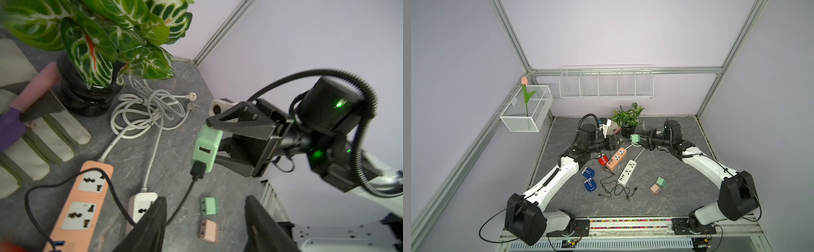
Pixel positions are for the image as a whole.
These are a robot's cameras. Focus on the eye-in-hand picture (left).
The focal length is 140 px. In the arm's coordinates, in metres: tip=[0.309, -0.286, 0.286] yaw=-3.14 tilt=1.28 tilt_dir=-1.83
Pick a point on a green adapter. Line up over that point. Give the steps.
Green adapter: at (208, 140)
Spot straight below the gripper: (105, 235)
Offset right in the picture ≈ 0.010 m
Offset up in the picture ≈ 0.055 m
Picture right, in the arm's axes = (cos(yaw), sin(yaw)) = (cos(-3.14), sin(-3.14)) = (-1.000, -0.002)
Picture up, in the arm's axes = (-sin(yaw), cos(yaw)) = (0.002, -1.000)
Move = offset right · picture right + offset up · picture up = 0.010 · (-1.000, -0.002) + 0.055 · (0.002, -1.000) = (-0.010, -0.055) m
New position = tip + move = (0.309, -0.286) + (-0.010, -0.055) = (0.299, -0.341) m
Length of the move = √((-0.010)² + (-0.055)²) = 0.056 m
Lined up before moving (within 0.02 m)? 0.056 ≥ 0.02, so no
